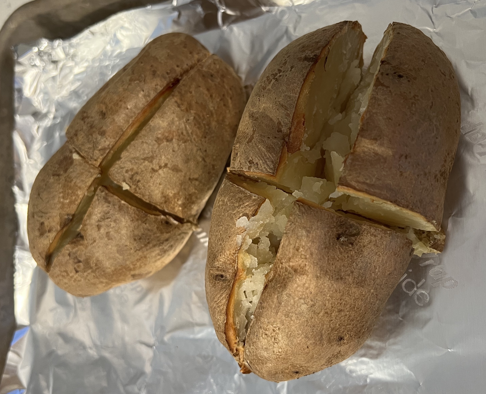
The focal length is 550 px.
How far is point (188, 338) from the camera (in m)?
0.267
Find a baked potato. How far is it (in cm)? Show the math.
Position in the image: (329, 196)
Edge pixels: (256, 371), (400, 24)
Size in the image = sqrt((400 - 256)**2 + (371 - 24)**2) = 376 px
Real size ~ 13.5 cm
Depth = focal length * real size / size in the image = 550 * 13.5 / 376 = 19.7 cm
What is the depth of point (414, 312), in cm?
23.3
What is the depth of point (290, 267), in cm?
18.8
